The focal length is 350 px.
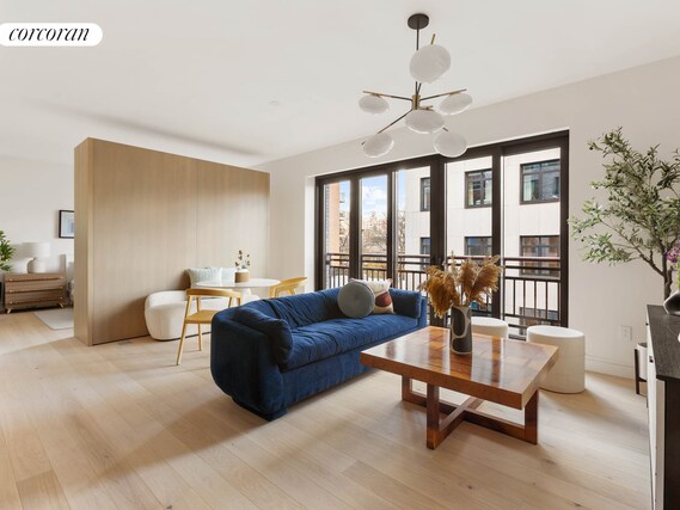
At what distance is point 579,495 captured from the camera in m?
1.60

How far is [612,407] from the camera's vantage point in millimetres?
2441

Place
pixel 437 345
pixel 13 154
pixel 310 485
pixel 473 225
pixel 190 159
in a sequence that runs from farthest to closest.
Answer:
pixel 13 154, pixel 190 159, pixel 473 225, pixel 437 345, pixel 310 485

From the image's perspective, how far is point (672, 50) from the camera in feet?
8.82

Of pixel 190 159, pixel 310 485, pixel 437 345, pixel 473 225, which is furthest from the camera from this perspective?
pixel 190 159

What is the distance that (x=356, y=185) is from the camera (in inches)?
212

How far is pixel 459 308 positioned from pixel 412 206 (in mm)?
2823

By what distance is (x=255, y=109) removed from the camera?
4045mm

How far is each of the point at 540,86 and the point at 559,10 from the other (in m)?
1.22

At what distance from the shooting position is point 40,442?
2.14 m

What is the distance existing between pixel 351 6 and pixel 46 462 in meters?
3.18

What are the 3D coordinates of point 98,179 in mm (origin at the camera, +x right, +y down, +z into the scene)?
(-2754, -862, 4162)

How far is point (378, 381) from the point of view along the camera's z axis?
3.00 meters

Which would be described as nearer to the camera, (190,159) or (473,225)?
(473,225)

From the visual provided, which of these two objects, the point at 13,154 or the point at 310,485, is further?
the point at 13,154

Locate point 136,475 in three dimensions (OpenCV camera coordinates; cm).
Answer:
(-102, 111, 182)

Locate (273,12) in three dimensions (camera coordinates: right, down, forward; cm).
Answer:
(-44, -160, 235)

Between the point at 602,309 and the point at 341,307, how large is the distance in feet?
7.97

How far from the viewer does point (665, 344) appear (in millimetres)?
1517

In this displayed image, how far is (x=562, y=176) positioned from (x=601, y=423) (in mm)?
2324

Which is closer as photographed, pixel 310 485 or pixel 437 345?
pixel 310 485

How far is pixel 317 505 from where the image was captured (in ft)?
5.21

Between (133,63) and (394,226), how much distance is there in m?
3.37
